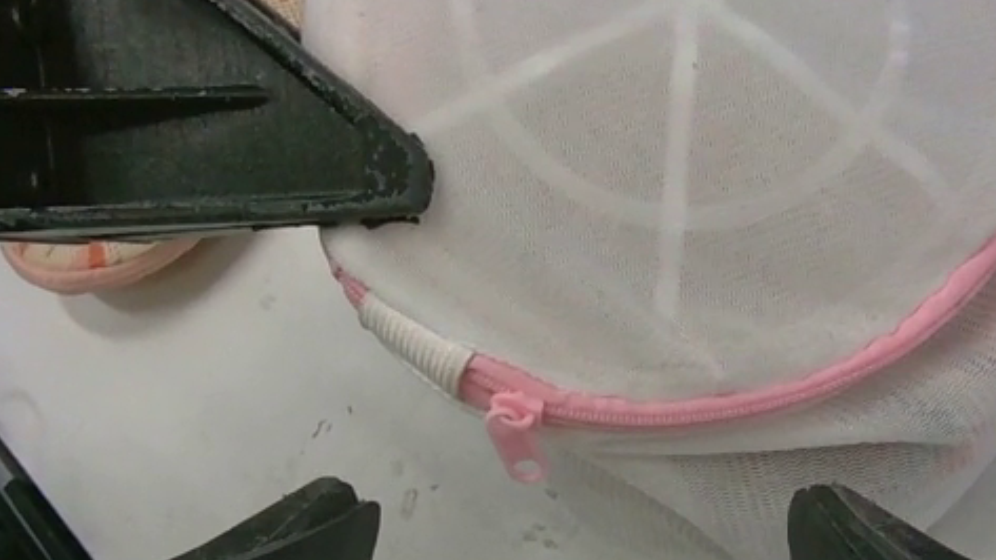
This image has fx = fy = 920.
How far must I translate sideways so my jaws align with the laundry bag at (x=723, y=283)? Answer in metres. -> right 0.028
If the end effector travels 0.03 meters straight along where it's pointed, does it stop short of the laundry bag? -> yep
